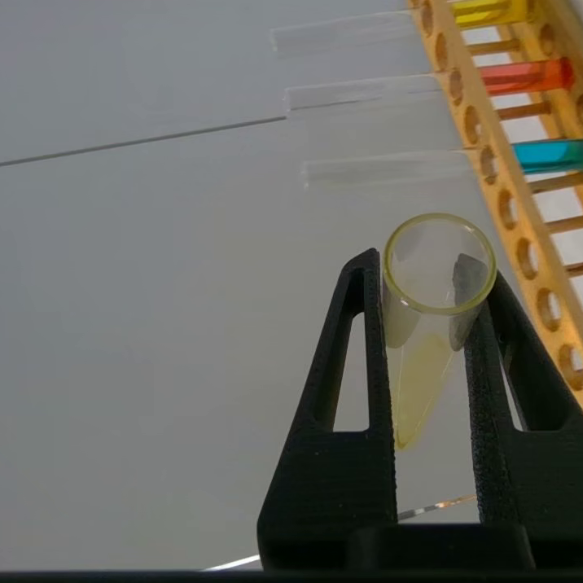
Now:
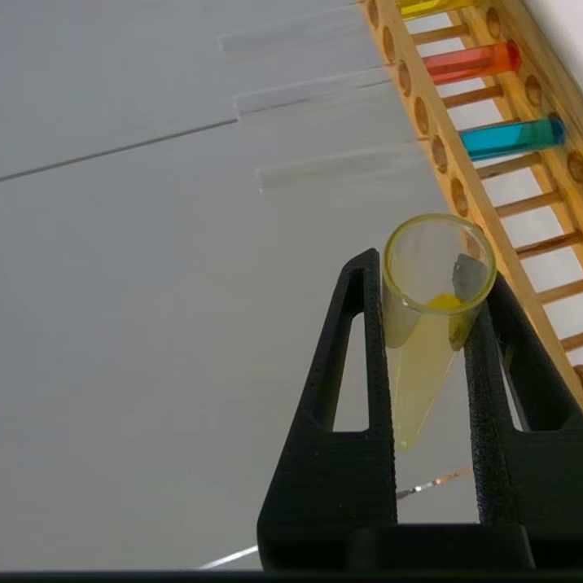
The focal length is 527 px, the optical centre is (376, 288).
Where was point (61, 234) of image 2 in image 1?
[84, 220]
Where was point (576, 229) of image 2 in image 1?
out of view
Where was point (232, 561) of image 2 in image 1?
[238, 565]
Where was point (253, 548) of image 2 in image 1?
[255, 557]
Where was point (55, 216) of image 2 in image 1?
[80, 201]
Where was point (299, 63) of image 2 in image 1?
[335, 69]
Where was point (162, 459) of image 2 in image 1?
[168, 457]
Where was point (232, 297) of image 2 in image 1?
[252, 297]
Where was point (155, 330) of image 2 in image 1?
[171, 324]
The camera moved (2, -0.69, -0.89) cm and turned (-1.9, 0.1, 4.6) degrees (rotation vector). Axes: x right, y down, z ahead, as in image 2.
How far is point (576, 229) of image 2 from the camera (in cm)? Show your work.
In image 1: out of view, so can't triangulate
Depth by eye ≈ 32.0 cm
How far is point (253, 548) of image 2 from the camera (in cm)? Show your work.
In image 1: (255, 557)
Lens distortion: small
With the camera's turn undone = (255, 557) rotated by (1.9, -0.1, -4.6) degrees = (277, 544)
Shift in x = 277 - 253 = 24 px
Pixels from centre = 277 - 376 = -99 px
Depth = (focal length × move right - pixels from centre × move ahead) / shift = (527 × 2 - (-99) × (-0.89)) / 24 = (1054 - 88.11) / 24 = 965.89 / 24 = 40.2 cm
